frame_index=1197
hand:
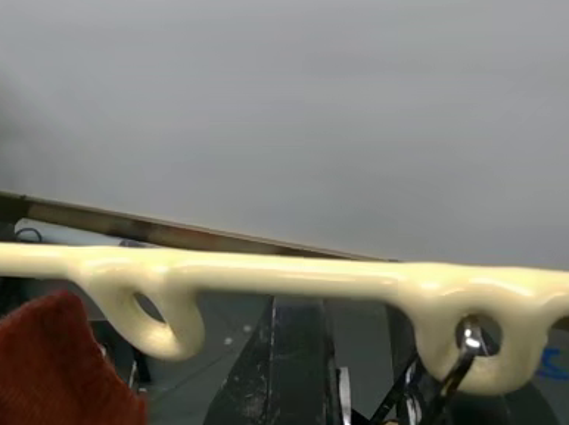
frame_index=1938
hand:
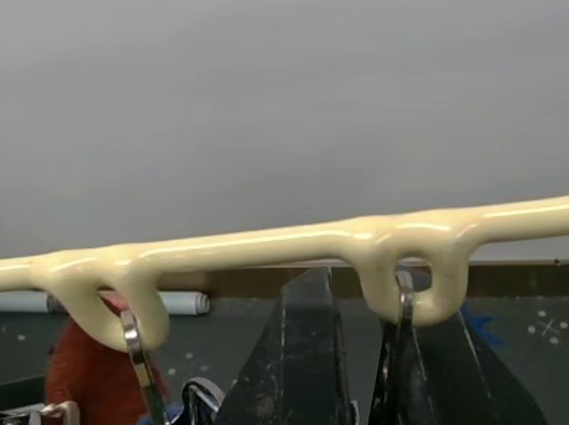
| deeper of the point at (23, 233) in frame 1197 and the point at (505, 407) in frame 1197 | The point at (23, 233) in frame 1197. |
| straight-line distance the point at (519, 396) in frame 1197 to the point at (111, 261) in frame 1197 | 5.3cm. |
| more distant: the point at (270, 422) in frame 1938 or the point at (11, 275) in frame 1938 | The point at (11, 275) in frame 1938. |
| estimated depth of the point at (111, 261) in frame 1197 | 7.3cm. |
